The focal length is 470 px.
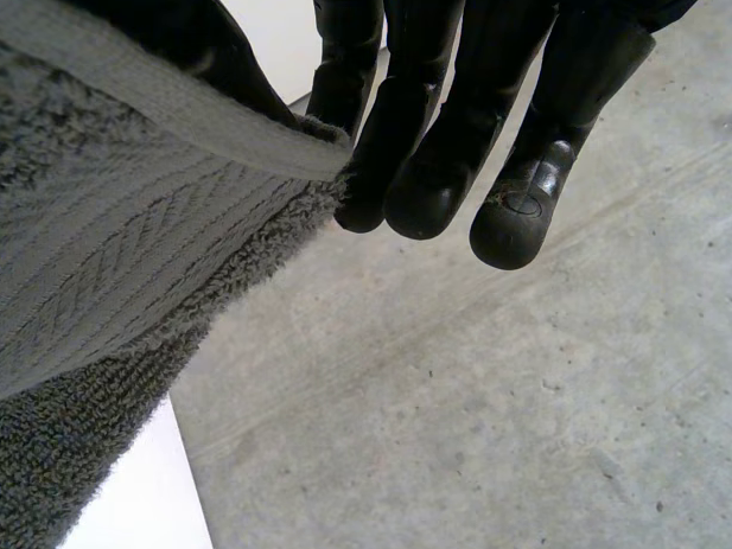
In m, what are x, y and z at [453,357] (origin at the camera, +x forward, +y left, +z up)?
(0.737, -0.137, -0.130)

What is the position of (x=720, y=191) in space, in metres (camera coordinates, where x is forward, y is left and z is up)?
(0.727, -0.550, 0.129)

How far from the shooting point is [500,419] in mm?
688

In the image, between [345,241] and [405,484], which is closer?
[405,484]

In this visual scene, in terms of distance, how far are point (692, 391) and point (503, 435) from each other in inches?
10.19

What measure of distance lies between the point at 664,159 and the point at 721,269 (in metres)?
0.201

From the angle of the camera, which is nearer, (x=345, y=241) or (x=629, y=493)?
(x=629, y=493)

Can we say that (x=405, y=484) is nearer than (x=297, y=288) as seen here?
Yes

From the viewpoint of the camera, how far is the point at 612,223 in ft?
2.464

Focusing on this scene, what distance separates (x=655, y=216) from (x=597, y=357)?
24.9 centimetres

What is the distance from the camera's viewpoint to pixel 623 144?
0.795 meters

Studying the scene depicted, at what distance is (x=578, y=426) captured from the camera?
2.164ft

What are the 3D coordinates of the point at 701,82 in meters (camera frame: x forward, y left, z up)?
(0.800, -0.575, 0.330)

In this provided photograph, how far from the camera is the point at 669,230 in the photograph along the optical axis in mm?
725

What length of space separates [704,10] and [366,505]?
103.8 centimetres

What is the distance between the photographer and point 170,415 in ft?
2.643

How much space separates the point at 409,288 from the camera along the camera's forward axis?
797mm

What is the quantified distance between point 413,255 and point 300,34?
0.485 meters

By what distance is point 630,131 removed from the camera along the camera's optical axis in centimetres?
80.0

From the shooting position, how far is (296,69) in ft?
3.136

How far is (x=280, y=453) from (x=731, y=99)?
3.094 ft
